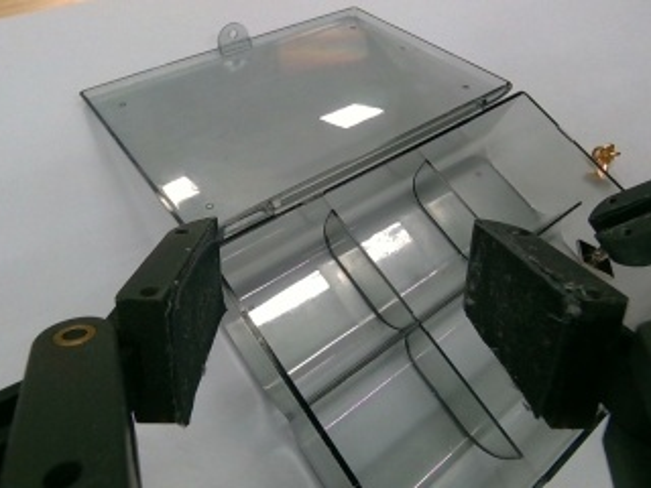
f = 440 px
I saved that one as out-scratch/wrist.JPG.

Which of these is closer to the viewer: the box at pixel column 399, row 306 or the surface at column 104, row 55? box at pixel column 399, row 306
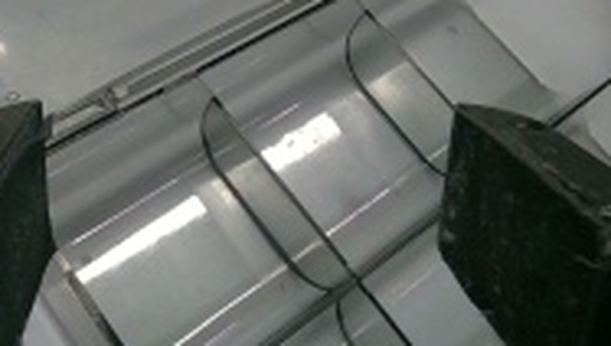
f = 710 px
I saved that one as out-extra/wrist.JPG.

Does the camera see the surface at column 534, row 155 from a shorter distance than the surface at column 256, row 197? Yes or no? yes
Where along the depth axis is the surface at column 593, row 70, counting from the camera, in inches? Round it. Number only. 10
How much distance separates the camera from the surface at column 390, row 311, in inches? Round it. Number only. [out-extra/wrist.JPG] 8
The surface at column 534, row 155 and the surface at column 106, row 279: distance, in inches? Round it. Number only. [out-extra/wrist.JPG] 5
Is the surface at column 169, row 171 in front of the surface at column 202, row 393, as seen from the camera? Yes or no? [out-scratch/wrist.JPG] no
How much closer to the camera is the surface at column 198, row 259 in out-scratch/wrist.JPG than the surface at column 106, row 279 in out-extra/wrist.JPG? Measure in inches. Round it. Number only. 4
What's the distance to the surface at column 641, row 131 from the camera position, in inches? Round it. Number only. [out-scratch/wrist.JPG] 12
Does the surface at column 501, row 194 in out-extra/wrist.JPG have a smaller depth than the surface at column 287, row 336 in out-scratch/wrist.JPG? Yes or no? yes
